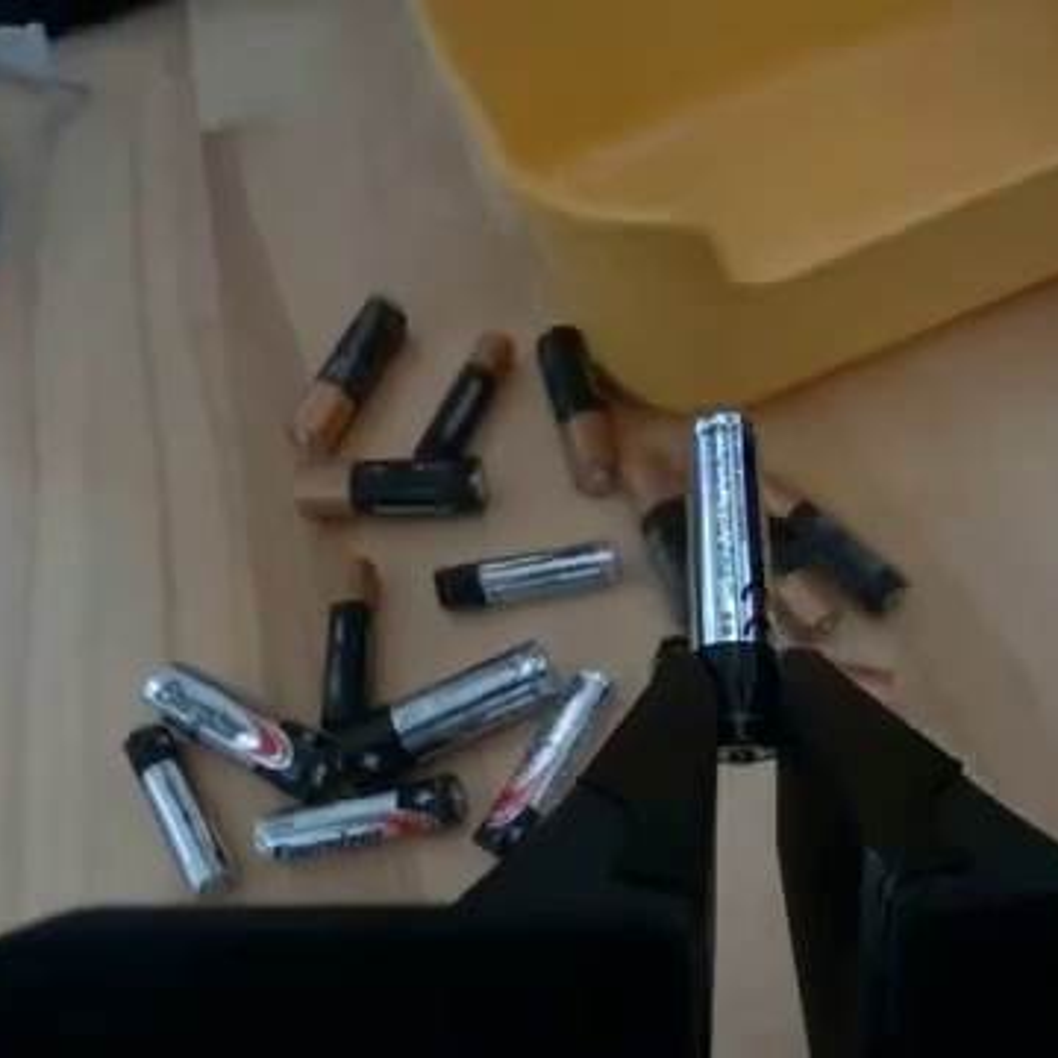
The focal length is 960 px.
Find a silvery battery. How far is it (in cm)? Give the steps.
Pixel: (424, 806)
Endpoints: (257, 845), (463, 796)
Span in pixels = √((463 - 257)² + (845 - 796)²) = 212 px
Real span ≈ 4.4 cm
Depth = focal length × real span / span in pixels = 960 × 4.4 / 212 = 19.9 cm
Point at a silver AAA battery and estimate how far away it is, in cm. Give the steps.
Pixel: (495, 583)
Endpoints: (436, 592), (616, 562)
Span in pixels = √((616 - 436)² + (592 - 562)²) = 182 px
Real span ≈ 4.2 cm
Depth = focal length × real span / span in pixels = 960 × 4.2 / 182 = 22.2 cm
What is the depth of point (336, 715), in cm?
20.9
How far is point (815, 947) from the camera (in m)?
0.077
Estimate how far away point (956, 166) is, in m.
0.277
